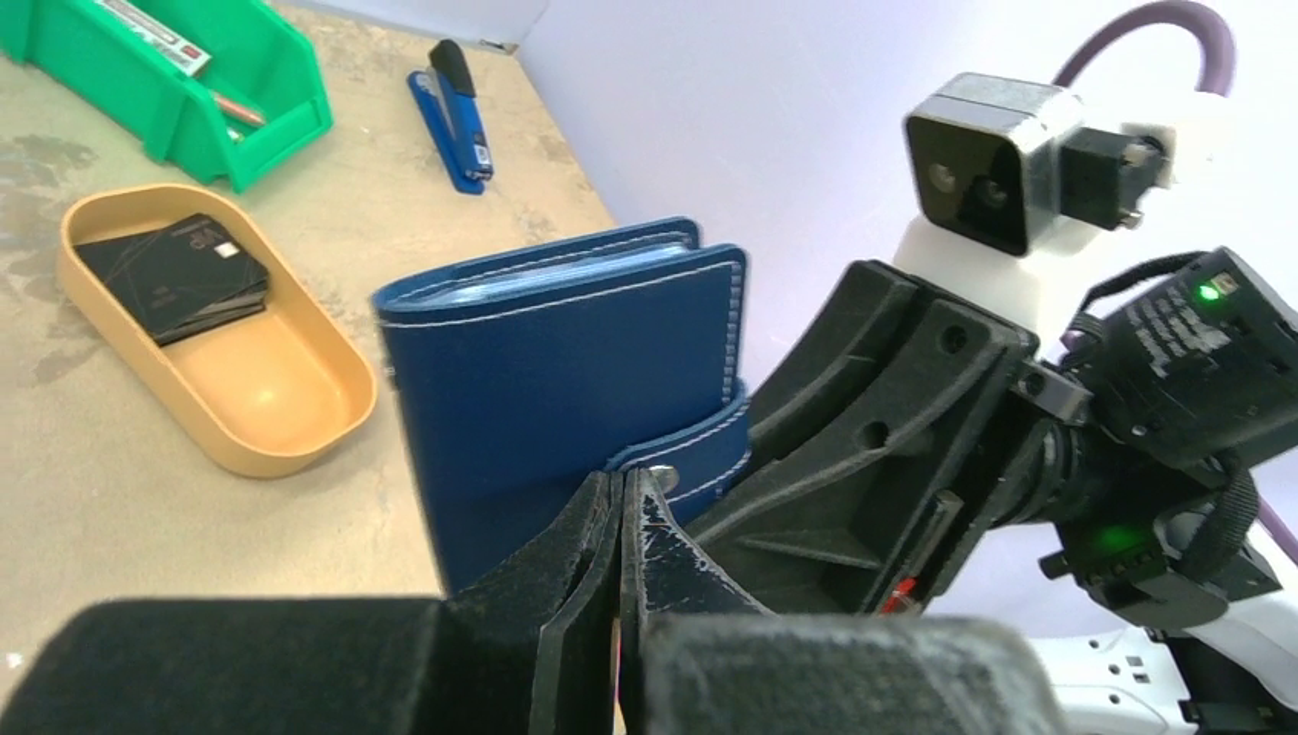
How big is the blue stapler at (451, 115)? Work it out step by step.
Real span ~ 14.8 cm
Opposite edges: (430, 52), (477, 193)
Span in the image = sqrt((477 - 430)**2 + (193 - 52)**2) = 149 px
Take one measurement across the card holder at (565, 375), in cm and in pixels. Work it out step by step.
Real span ~ 7.2 cm
Opposite edges: (405, 440), (737, 359)
Span in the image = sqrt((737 - 405)**2 + (440 - 359)**2) = 342 px
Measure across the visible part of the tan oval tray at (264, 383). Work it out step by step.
Real span ~ 10.9 cm
Opposite edges: (142, 378), (281, 260)
Span in the image = sqrt((281 - 142)**2 + (378 - 260)**2) = 182 px
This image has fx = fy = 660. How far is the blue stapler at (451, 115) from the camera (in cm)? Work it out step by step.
Depth = focal length * real span / span in the image = 660 * 14.8 / 149 = 65.6 cm
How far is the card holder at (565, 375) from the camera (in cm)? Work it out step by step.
Depth = focal length * real span / span in the image = 660 * 7.2 / 342 = 13.9 cm
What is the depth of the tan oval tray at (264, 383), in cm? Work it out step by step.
Depth = focal length * real span / span in the image = 660 * 10.9 / 182 = 39.5 cm
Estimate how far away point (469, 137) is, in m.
0.633
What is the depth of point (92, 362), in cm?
36.6
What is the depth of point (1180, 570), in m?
0.241
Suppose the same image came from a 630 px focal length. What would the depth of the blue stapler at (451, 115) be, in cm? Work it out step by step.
Depth = focal length * real span / span in the image = 630 * 14.8 / 149 = 62.6 cm
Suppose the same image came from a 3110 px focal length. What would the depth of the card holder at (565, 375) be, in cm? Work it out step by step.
Depth = focal length * real span / span in the image = 3110 * 7.2 / 342 = 65.5 cm
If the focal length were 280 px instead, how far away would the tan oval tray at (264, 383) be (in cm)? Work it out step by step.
Depth = focal length * real span / span in the image = 280 * 10.9 / 182 = 16.8 cm
